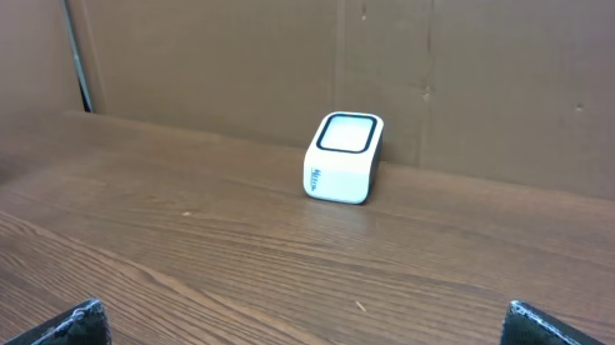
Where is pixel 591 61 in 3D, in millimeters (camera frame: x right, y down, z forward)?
(344, -134, 491)

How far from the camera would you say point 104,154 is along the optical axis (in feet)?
2.398

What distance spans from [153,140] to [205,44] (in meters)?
0.213

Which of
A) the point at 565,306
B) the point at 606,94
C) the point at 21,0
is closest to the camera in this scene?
the point at 565,306

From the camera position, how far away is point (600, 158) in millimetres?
524

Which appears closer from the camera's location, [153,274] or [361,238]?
[153,274]

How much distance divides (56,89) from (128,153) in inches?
18.08

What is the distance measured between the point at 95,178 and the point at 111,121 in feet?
1.076

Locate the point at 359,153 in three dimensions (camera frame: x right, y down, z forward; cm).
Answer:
(6.7, -2.5, 52.8)

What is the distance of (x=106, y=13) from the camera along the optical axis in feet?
2.912

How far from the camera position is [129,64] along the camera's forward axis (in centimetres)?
90.9

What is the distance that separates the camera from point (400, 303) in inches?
14.46

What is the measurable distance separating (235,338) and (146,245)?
18.3cm

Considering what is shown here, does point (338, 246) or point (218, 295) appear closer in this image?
point (218, 295)

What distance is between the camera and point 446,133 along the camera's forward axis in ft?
1.995

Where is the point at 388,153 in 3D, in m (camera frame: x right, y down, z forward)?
(0.132, -0.032, 0.667)

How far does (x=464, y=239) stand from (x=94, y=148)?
666 millimetres

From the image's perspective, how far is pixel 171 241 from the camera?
465 mm

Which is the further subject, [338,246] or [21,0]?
[21,0]

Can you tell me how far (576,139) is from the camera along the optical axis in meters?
0.529

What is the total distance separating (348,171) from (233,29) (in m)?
0.379

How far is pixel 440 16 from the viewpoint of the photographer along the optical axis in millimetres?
552

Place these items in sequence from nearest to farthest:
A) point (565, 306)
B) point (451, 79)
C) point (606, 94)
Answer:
point (565, 306), point (606, 94), point (451, 79)
